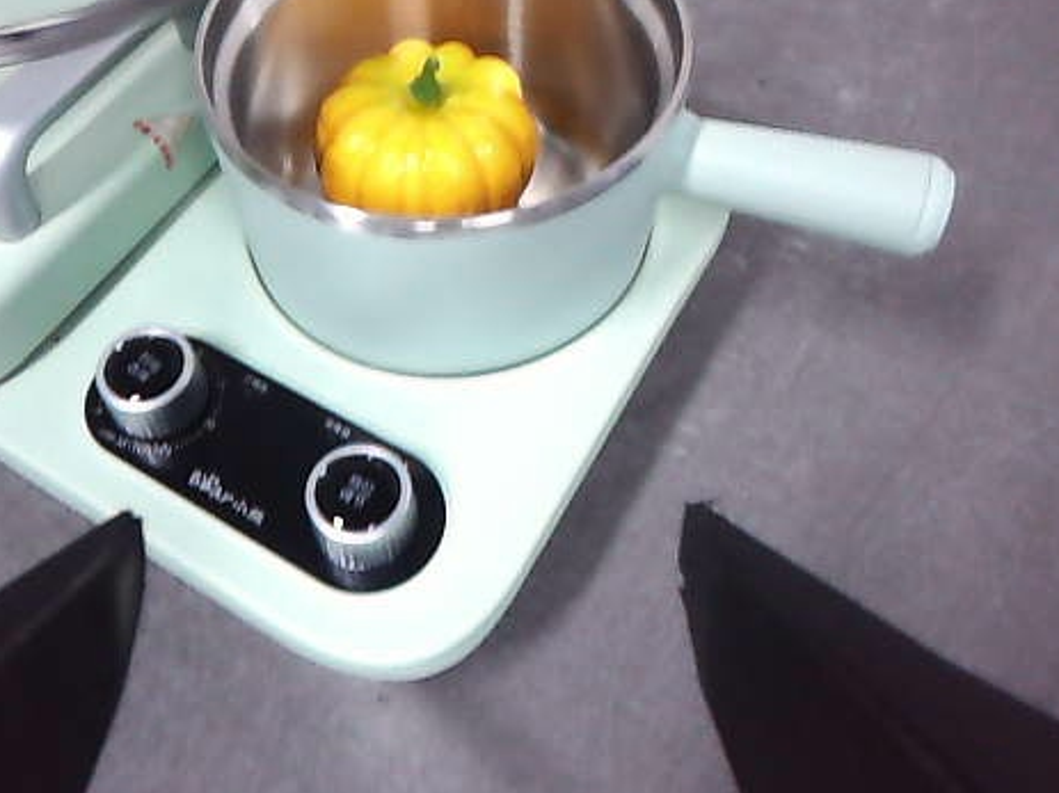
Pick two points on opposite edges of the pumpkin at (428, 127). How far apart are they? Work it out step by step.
Real span ≈ 7.9 cm
Edge pixels: (316, 127), (540, 127)
Span in pixels = 540 - 316 = 224 px
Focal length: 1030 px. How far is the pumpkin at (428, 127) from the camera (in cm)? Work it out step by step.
Distance from the camera = focal length · real span / span in pixels = 1030 · 7.9 / 224 = 36.3 cm
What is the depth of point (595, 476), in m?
0.39
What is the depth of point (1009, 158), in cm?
46.5
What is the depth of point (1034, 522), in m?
0.37
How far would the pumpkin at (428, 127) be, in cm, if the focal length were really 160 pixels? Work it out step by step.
Distance from the camera = focal length · real span / span in pixels = 160 · 7.9 / 224 = 5.6 cm
